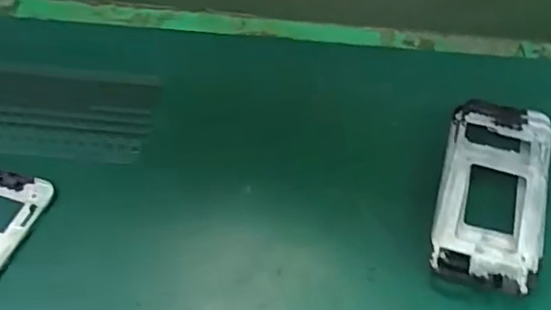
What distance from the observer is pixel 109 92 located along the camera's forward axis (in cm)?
51.6

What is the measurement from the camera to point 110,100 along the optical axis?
50.9 cm

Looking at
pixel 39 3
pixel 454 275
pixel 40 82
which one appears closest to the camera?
pixel 454 275

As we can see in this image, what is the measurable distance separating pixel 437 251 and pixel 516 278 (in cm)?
5.8

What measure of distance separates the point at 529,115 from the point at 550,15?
0.337 m

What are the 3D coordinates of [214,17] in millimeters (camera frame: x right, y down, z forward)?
(-55, -136, 573)

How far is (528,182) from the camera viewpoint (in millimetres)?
410

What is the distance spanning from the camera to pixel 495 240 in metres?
0.389

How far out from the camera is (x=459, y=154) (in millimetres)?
436

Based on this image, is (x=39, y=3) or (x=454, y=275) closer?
(x=454, y=275)

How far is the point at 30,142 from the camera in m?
0.491

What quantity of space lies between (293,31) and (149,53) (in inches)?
5.35

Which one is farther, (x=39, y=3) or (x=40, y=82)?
(x=39, y=3)

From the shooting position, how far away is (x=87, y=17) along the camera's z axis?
574 mm

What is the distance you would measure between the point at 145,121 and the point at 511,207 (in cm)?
30.9

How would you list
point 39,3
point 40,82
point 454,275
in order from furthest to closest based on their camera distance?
point 39,3, point 40,82, point 454,275

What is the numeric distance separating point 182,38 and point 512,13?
17.23 inches

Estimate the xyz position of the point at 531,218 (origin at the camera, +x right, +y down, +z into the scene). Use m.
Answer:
(0.193, 0.048, 0.393)

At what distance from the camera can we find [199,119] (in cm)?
49.5

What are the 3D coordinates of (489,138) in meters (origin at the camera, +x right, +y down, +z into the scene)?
(0.179, -0.014, 0.443)

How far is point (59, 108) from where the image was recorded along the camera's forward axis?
0.508m

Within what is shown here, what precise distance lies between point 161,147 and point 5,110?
0.454 ft
